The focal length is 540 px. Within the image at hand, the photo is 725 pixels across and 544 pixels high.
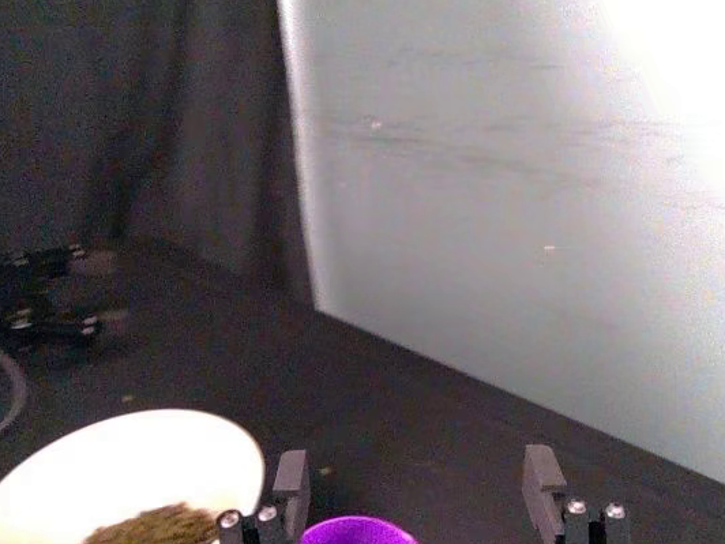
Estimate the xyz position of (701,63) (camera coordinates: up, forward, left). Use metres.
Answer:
(0.224, 0.558, -0.363)

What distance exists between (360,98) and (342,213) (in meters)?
0.213

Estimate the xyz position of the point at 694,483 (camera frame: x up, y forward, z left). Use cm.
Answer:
(-15.1, 37.3, -23.7)

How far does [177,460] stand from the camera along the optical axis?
33.7cm

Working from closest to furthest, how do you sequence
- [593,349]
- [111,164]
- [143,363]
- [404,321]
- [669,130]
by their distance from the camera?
1. [143,363]
2. [669,130]
3. [593,349]
4. [111,164]
5. [404,321]

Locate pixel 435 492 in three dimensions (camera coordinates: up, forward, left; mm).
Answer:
(-157, 381, -52)

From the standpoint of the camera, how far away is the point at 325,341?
56.9 centimetres

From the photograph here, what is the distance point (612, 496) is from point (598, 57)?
1.633ft

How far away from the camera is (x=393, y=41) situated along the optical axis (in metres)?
0.819

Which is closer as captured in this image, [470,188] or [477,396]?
[477,396]

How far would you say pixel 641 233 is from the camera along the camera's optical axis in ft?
2.124

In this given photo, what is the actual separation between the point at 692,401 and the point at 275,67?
0.784 m

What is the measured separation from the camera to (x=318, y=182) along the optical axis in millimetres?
1023

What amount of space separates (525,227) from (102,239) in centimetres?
67.7

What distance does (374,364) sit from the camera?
526 millimetres

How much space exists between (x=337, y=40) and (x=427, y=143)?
0.810ft

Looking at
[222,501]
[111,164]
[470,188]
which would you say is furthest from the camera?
[111,164]

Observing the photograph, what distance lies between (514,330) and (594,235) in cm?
19.9

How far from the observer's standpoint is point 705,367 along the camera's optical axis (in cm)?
64.0

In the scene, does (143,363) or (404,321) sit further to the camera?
(404,321)

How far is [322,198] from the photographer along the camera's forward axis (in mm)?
1026

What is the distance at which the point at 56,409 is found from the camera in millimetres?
473

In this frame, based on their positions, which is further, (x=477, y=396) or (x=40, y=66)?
(x=40, y=66)
